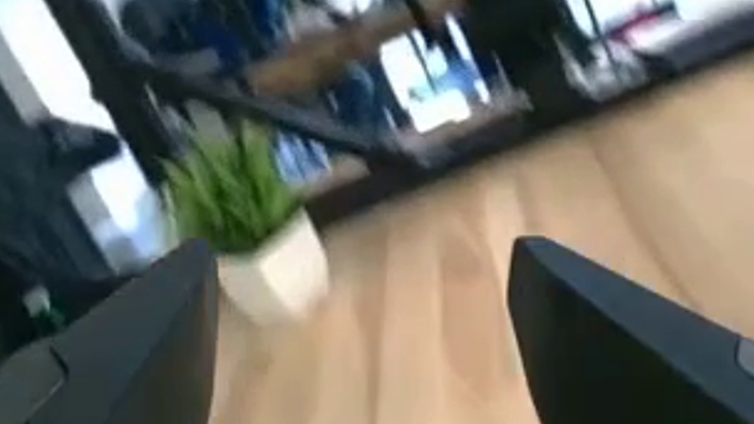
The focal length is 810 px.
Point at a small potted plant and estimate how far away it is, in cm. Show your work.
Pixel: (234, 202)
Edges: (199, 141), (290, 317)
Apparent span = √((290 − 199)² + (317 − 141)²) = 198 px
Physical span ≈ 15.6 cm
Distance from the camera = focal length × physical span ÷ apparent span = 810 × 15.6 ÷ 198 = 63.8 cm
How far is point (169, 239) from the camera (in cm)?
77.3
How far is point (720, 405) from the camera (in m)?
0.063
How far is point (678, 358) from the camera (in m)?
0.071
